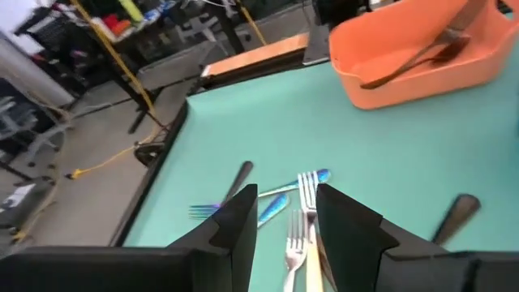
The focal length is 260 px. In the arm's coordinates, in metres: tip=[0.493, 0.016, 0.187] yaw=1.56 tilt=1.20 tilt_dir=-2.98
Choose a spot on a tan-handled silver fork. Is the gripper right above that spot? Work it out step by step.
Tan-handled silver fork: at (306, 190)
Spot straight below the gripper: below the image
Offset right in the image ≈ -0.030 m
Offset up in the image ≈ 0.142 m
Image right, in the arm's axes = (cos(yaw), sin(yaw)) = (cos(1.56), sin(1.56)) = (0.011, 1.000)
Image up, in the arm's axes = (-sin(yaw), cos(yaw)) = (-1.000, 0.011)
Move = offset right × image right + offset up × image up = -0.030 × (0.011, 1.000) + 0.142 × (-1.000, 0.011) = (-0.142, -0.028) m
Target = tip + move = (0.493, 0.016) + (-0.142, -0.028) = (0.351, -0.012) m
Distance to move = √((-0.142)² + (-0.028)²) = 0.145 m
Lined up (within 0.02 m)? 0.145 ≥ 0.02, so no
